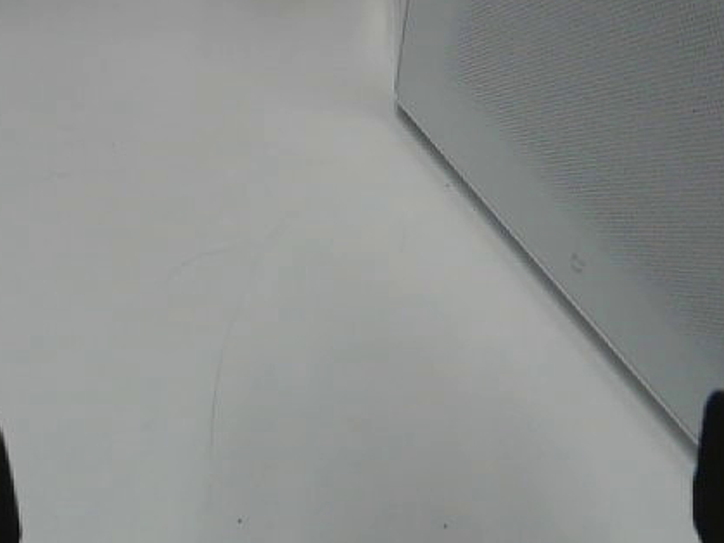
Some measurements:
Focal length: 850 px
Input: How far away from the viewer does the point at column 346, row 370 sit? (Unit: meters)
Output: I'd estimate 0.434 m.
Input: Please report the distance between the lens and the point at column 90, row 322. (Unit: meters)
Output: Depth: 0.442 m.
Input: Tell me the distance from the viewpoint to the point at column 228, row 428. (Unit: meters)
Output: Maybe 0.409 m.
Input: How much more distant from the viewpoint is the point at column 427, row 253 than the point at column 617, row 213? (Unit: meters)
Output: Depth difference is 0.085 m.
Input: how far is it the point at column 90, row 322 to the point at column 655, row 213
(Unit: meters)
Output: I get 0.282 m.
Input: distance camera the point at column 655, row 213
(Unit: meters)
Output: Somewhere near 0.380 m.
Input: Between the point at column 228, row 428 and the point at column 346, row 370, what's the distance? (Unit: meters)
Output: It's about 0.066 m.
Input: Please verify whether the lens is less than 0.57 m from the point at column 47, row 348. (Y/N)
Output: Y.
